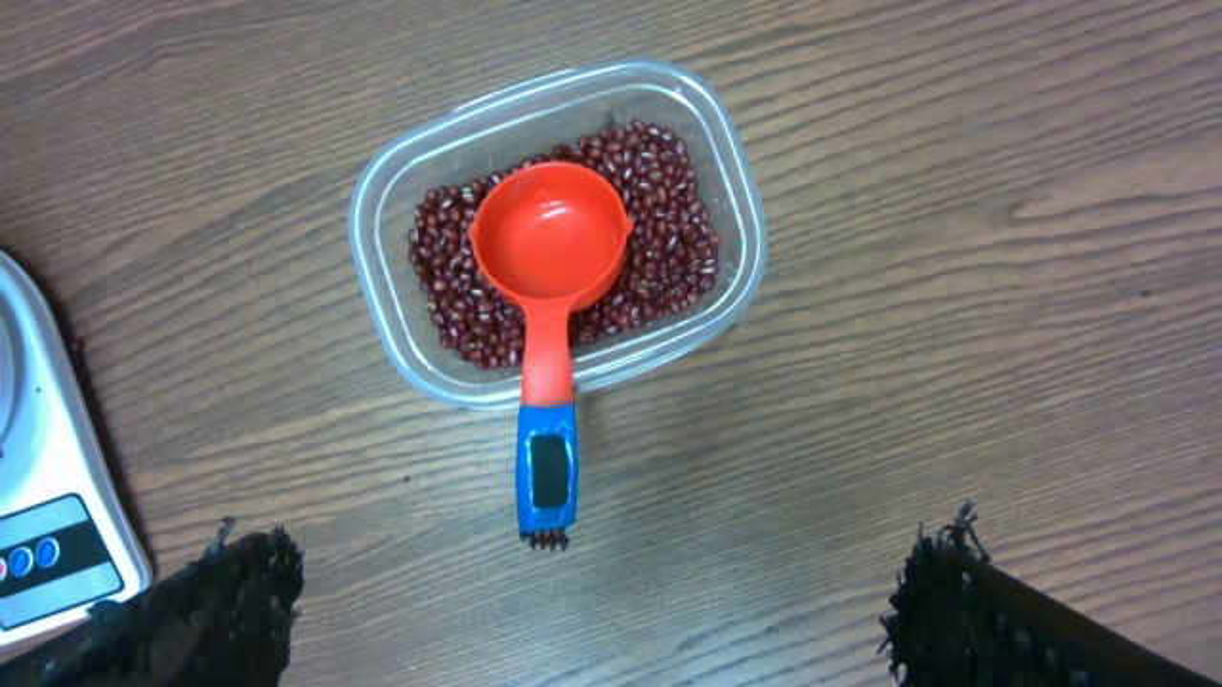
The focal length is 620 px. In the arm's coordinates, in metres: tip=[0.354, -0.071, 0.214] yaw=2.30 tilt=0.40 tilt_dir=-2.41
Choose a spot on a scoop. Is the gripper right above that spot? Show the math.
Scoop: pixel (554, 226)
Spot straight below the gripper: (609, 398)
Error right in the image ~ -0.025 m
Error up in the image ~ 0.081 m
Image right, in the arm's axes = (cos(yaw), sin(yaw)) = (cos(2.30), sin(2.30)) = (-0.666, 0.746)
Image up, in the arm's axes = (-sin(yaw), cos(yaw)) = (-0.746, -0.666)
Move = error right * image right + error up * image up = -0.025 * (-0.666, 0.746) + 0.081 * (-0.746, -0.666) = (-0.044, -0.073) m
New position = tip + move = (0.354, -0.071) + (-0.044, -0.073) = (0.310, -0.144) m
Length of the move = sqrt((-0.044)**2 + (-0.073)**2) = 0.085 m
Lined up (within 0.02 m)? 0.085 >= 0.02, so no
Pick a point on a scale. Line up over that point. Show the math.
Scale: pixel (73, 563)
Spot straight below the gripper: (609, 398)
Error right in the image ~ -0.269 m
Error up in the image ~ -0.084 m
Image right, in the arm's axes = (cos(yaw), sin(yaw)) = (cos(2.30), sin(2.30)) = (-0.666, 0.746)
Image up, in the arm's axes = (-sin(yaw), cos(yaw)) = (-0.746, -0.666)
Move = error right * image right + error up * image up = -0.269 * (-0.666, 0.746) + (-0.084) * (-0.746, -0.666) = (0.242, -0.145) m
New position = tip + move = (0.354, -0.071) + (0.242, -0.145) = (0.596, -0.216) m
Length of the move = sqrt(0.242**2 + (-0.145)**2) = 0.282 m
Already lined up (within 0.02 m)? 0.282 >= 0.02, so no
